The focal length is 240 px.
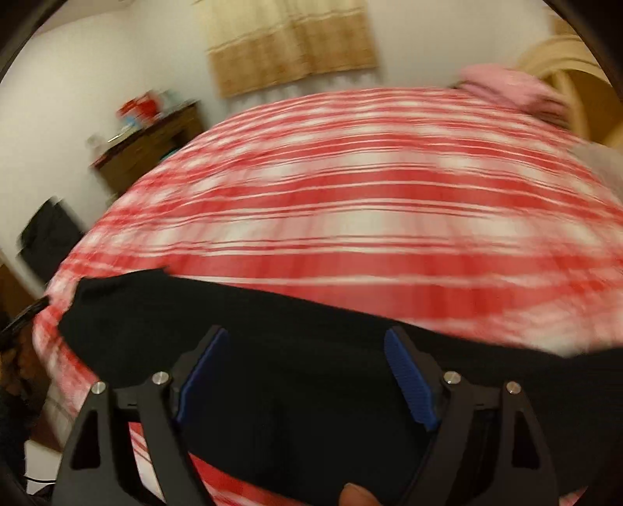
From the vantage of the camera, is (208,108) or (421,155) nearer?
(421,155)

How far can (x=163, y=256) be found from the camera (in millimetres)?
313

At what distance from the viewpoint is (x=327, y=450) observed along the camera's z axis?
116 millimetres

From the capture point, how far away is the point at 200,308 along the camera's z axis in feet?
0.695

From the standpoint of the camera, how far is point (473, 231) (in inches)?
8.21

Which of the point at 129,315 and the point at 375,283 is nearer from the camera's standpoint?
the point at 375,283

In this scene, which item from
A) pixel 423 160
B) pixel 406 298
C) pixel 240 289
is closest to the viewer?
pixel 406 298

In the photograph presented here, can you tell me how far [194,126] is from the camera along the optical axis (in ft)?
6.635

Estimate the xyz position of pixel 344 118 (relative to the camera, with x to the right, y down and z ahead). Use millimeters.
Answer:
(117, -421, 580)

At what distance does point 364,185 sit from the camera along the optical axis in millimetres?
306

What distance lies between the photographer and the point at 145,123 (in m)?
1.604

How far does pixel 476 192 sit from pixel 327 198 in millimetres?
210

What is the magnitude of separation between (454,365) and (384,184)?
0.802 feet

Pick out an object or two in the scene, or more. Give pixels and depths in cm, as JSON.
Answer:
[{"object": "pants", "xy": [293, 369], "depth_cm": 16.0}]

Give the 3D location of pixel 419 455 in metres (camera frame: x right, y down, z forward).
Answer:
(0.069, 0.113, 0.096)

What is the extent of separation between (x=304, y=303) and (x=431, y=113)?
0.684 metres

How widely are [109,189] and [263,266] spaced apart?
2.396 meters

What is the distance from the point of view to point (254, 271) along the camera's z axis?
24.8 centimetres
